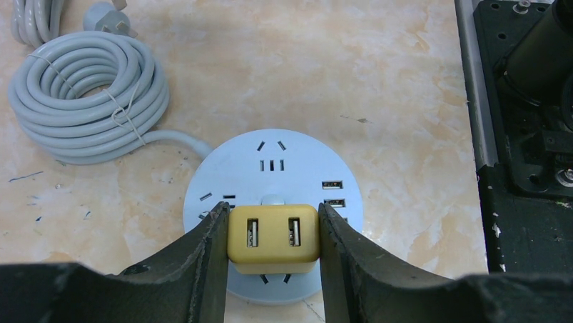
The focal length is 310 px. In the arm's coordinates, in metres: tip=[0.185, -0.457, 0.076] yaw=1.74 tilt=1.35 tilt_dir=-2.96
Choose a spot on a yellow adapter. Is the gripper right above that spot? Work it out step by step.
Yellow adapter: pixel (273, 230)
Spot straight below the gripper: (275, 211)
Offset right in the image ~ 0.000 m
Offset up in the image ~ -0.013 m
Image right, in the arm's axes = (cos(yaw), sin(yaw)) = (cos(1.74), sin(1.74)) = (-0.168, 0.986)
Image up, in the arm's axes = (-sin(yaw), cos(yaw)) = (-0.986, -0.168)
Move = offset right * image right + offset up * image up = 0.000 * (-0.168, 0.986) + (-0.013) * (-0.986, -0.168) = (0.013, 0.002) m
Goal = tip + move = (0.185, -0.457) + (0.013, 0.002) = (0.198, -0.455) m
Length of the move = sqrt(0.013**2 + 0.002**2) = 0.013 m
Lined up (within 0.02 m)? 0.013 < 0.02, so yes
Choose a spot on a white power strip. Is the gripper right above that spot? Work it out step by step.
White power strip: pixel (273, 167)
Spot straight below the gripper: (275, 211)
Offset right in the image ~ -0.003 m
Offset up in the image ~ 0.041 m
Image right, in the arm's axes = (cos(yaw), sin(yaw)) = (cos(1.74), sin(1.74)) = (-0.168, 0.986)
Image up, in the arm's axes = (-sin(yaw), cos(yaw)) = (-0.986, -0.168)
Move = offset right * image right + offset up * image up = -0.003 * (-0.168, 0.986) + 0.041 * (-0.986, -0.168) = (-0.040, -0.010) m
Goal = tip + move = (0.185, -0.457) + (-0.040, -0.010) = (0.145, -0.467) m
Length of the move = sqrt((-0.040)**2 + (-0.010)**2) = 0.041 m
Lined up (within 0.02 m)? 0.041 >= 0.02, so no
